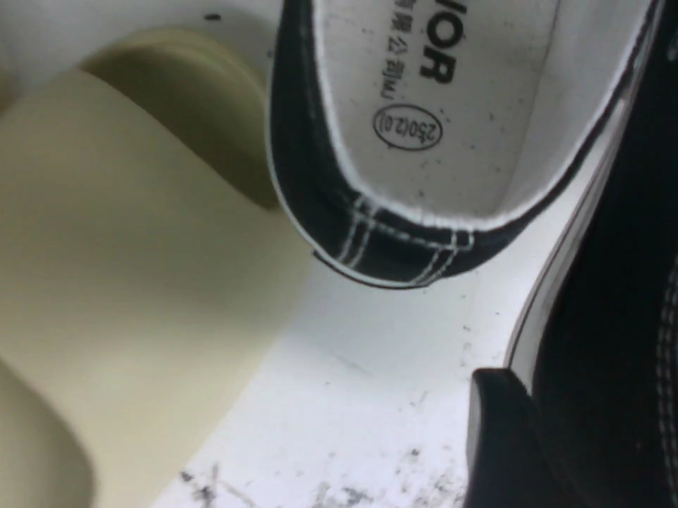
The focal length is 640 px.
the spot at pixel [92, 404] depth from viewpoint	17.6 cm
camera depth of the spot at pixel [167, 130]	19.7 cm
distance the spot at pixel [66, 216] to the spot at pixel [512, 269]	16.3 cm
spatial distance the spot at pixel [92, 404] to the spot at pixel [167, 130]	8.4 cm
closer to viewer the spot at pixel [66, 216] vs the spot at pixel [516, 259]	The spot at pixel [66, 216]
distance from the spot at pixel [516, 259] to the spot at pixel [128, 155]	15.0 cm
